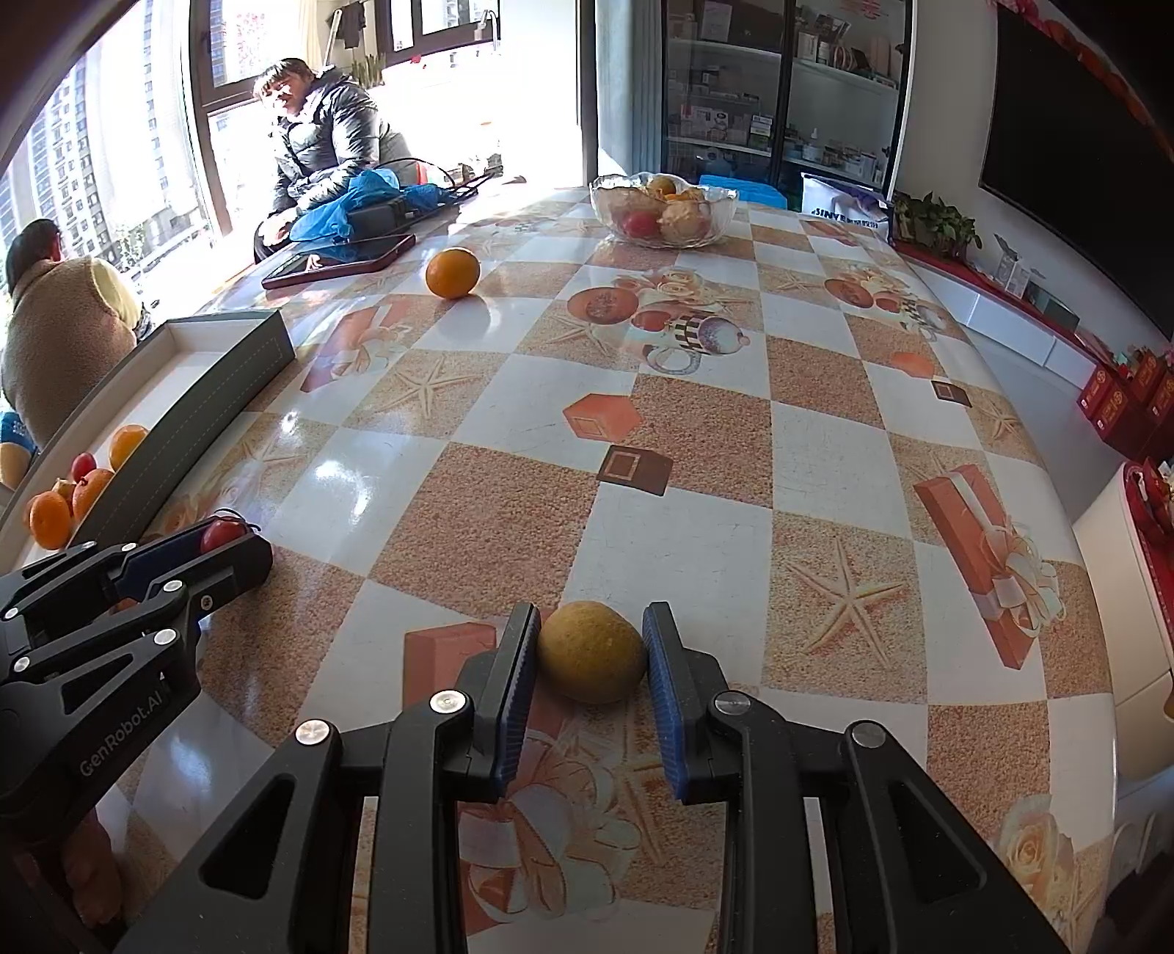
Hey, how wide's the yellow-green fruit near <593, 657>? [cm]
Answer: Somewhere near 2.8 centimeters.
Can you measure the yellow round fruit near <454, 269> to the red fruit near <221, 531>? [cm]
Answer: About 20.1 centimeters, straight-line.
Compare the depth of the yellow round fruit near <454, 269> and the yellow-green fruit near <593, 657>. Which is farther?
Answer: That's the yellow round fruit.
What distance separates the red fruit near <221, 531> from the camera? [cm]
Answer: About 12.4 centimeters from the camera.
